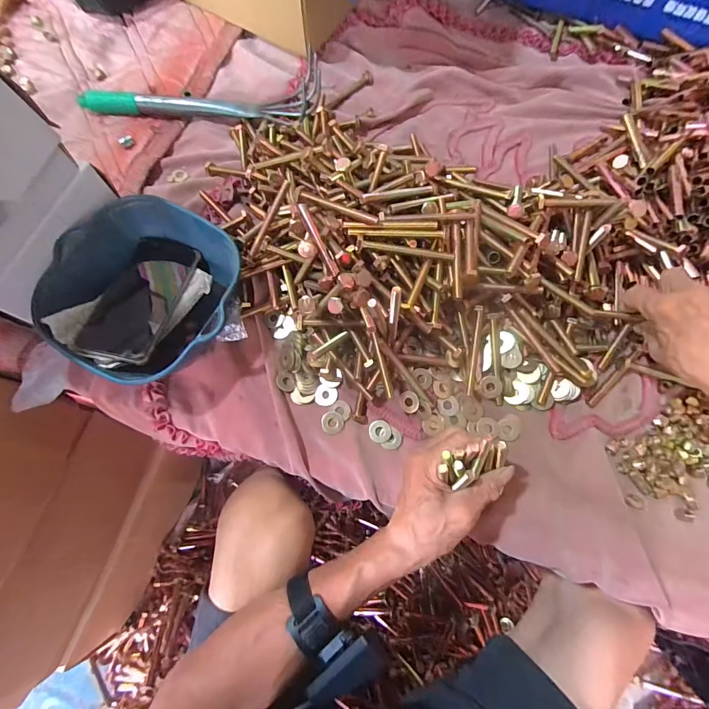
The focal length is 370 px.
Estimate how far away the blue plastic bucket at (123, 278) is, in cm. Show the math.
Endpoints: (52, 252), (222, 329)
Real span ≈ 21.1 cm
Span in pixels = √((222 - 52)² + (329 - 252)²) = 187 px
Depth = focal length × real span / span in pixels = 370 × 21.1 / 187 = 41.7 cm
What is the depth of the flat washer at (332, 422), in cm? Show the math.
Endpoints: (320, 422), (345, 422)
Real span ≈ 2.8 cm
Span in pixels = 345 - 320 = 25 px
Depth = focal length × real span / span in pixels = 370 × 2.8 / 25 = 41.4 cm
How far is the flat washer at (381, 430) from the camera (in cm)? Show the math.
Endpoints: (380, 419), (380, 444)
Real span ≈ 2.8 cm
Span in pixels = 444 - 419 = 25 px
Depth = focal length × real span / span in pixels = 370 × 2.8 / 25 = 41.4 cm
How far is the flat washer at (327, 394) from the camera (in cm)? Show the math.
Endpoints: (314, 395), (338, 395)
Real span ≈ 2.7 cm
Span in pixels = 338 - 314 = 24 px
Depth = focal length × real span / span in pixels = 370 × 2.7 / 24 = 41.6 cm
